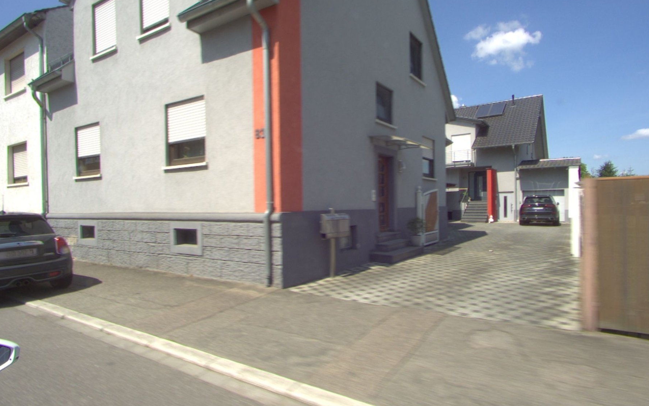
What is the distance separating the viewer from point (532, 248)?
1042 centimetres

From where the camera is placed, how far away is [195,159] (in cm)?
742

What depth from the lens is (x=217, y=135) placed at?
272 inches

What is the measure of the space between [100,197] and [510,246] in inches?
464

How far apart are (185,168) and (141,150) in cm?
164

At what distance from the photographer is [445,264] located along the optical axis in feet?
26.4

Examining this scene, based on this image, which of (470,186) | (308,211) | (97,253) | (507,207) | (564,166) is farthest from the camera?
(470,186)

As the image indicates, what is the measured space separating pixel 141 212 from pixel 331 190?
14.7 ft

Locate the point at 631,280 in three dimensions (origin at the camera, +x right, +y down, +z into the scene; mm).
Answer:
(3203, 773, 3613)

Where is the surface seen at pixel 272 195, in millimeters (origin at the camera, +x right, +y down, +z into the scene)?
(-894, -121, 6139)

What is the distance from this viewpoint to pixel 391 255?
27.0ft

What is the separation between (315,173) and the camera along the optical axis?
270 inches

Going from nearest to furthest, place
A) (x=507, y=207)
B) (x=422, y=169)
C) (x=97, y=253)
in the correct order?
(x=97, y=253), (x=422, y=169), (x=507, y=207)

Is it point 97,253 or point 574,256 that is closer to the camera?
point 574,256

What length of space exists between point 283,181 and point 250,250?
4.50 ft

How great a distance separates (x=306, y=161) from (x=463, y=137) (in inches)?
917

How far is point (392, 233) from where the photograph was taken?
9.43m

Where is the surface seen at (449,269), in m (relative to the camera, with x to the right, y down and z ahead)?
(2.64, 1.35, 7.42)

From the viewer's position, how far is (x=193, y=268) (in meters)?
7.28

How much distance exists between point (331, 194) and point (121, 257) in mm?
5465

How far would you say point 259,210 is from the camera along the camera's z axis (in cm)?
635

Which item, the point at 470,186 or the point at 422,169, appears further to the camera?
the point at 470,186

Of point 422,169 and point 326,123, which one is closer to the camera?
point 326,123
